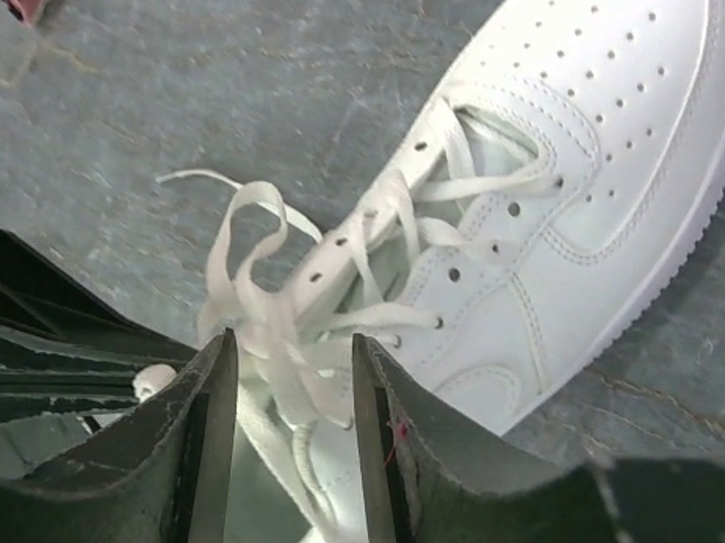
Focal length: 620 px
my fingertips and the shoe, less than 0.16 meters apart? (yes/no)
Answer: yes
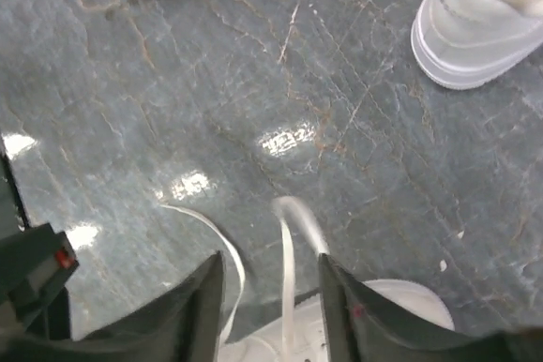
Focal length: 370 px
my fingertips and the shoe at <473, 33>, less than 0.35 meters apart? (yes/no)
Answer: yes
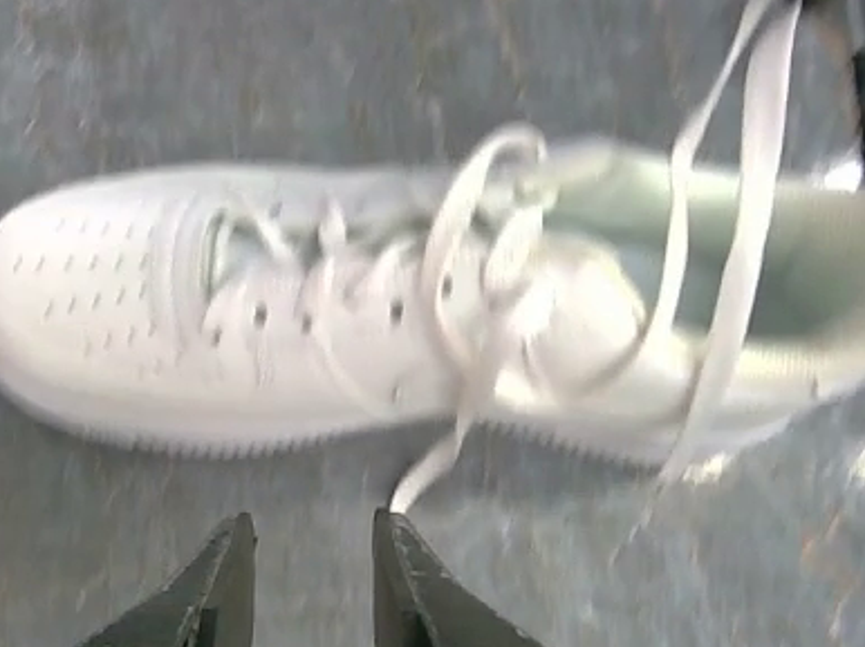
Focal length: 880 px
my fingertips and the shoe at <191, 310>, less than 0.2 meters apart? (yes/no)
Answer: yes
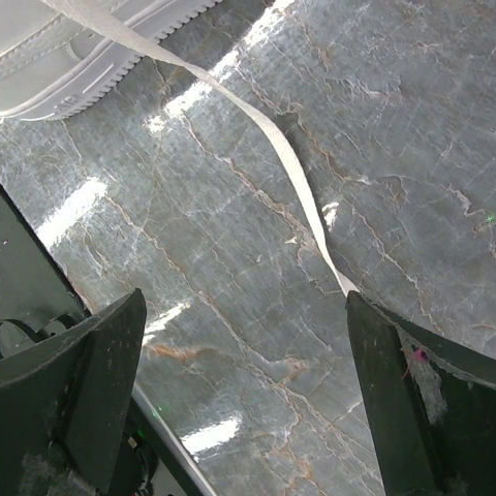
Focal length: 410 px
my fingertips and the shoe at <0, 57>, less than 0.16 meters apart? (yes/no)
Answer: yes
